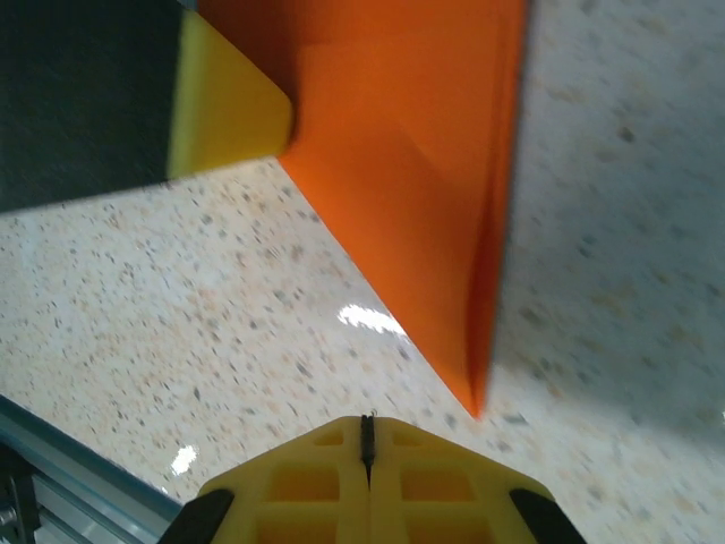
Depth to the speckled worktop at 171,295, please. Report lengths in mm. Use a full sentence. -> In this image, the depth of the speckled worktop at 171,295 is roughly 173 mm.
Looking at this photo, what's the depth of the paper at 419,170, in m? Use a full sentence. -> The range from the camera to the paper at 419,170 is 0.110 m.
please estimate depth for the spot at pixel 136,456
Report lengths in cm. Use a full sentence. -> Looking through the camera, the spot at pixel 136,456 is about 21.4 cm away.
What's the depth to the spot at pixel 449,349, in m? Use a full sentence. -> The estimated depth of the spot at pixel 449,349 from the camera is 0.119 m.
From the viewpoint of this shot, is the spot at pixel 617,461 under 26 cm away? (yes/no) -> yes
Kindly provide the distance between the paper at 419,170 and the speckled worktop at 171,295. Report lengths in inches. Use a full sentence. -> The straight-line distance between the paper at 419,170 and the speckled worktop at 171,295 is 4.5 in.
